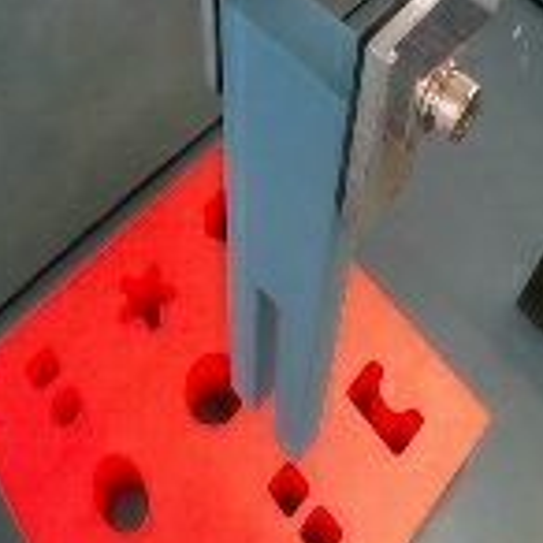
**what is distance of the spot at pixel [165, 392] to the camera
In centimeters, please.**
About 34.7 centimeters

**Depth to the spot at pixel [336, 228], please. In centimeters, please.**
About 14.9 centimeters

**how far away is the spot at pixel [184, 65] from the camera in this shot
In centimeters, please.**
About 46.6 centimeters

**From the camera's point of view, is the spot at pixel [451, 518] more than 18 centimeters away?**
Yes

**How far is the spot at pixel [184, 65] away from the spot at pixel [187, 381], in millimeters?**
About 209 millimeters

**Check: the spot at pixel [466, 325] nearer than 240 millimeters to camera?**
No

